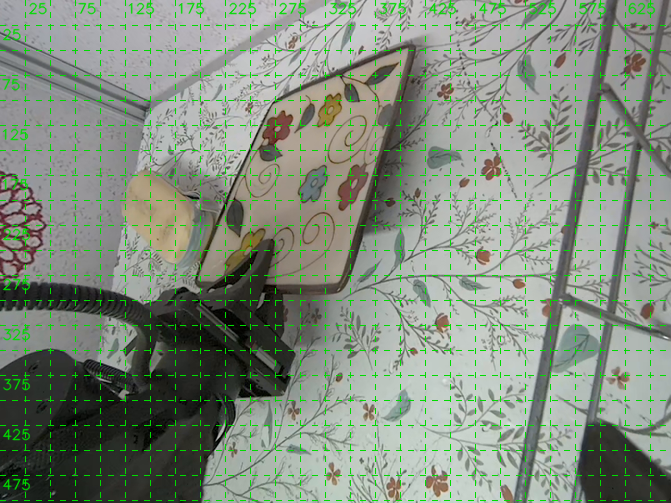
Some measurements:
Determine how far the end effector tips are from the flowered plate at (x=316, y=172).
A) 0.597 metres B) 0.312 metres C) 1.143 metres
B
